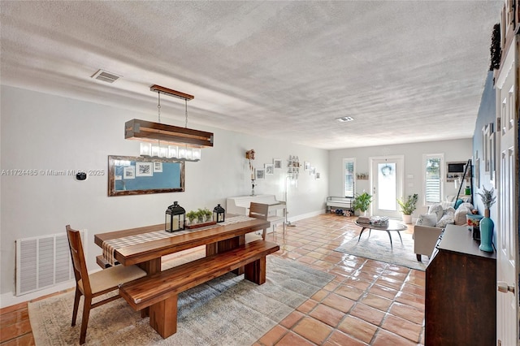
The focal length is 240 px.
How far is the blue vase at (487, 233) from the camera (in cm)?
173.6
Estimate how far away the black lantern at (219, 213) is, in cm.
321.6
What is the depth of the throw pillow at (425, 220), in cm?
387.9
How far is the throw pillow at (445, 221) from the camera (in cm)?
367.0
